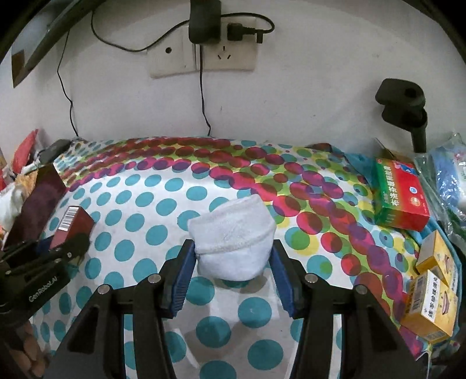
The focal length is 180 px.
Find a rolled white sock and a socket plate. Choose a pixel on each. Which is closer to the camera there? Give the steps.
Rolled white sock: at (233, 233), depth ~ 10.6 cm
Socket plate: at (229, 55), depth ~ 19.0 cm
Compare the depths: 10.6 < 19.0
Answer: rolled white sock
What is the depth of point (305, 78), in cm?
19.7
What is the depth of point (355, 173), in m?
0.223
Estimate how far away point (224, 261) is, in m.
0.100
